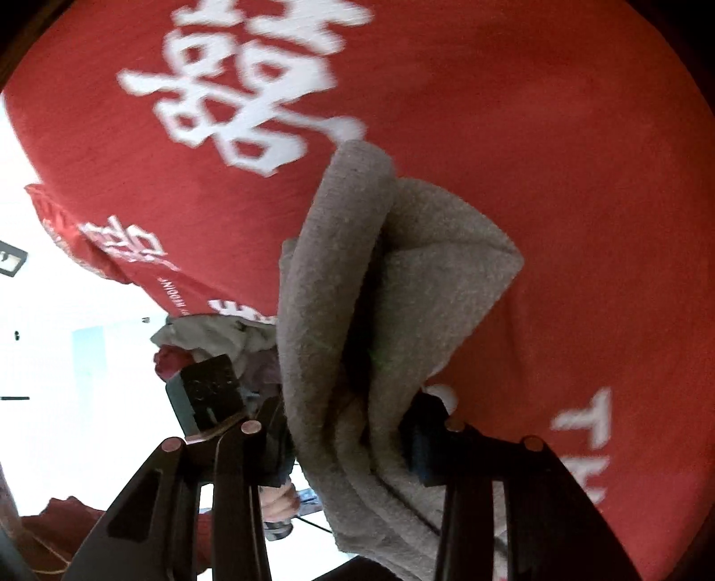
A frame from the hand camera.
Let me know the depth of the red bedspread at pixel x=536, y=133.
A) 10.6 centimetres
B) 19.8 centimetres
A
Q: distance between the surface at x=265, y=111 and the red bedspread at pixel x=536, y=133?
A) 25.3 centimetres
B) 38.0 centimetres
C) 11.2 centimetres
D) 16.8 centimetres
D
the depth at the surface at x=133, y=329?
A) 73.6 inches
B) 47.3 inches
A
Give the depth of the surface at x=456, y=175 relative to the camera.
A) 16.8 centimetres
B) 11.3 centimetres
A
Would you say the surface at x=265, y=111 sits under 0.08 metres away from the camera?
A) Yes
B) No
B
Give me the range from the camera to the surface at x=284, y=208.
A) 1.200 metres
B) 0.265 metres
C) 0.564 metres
B
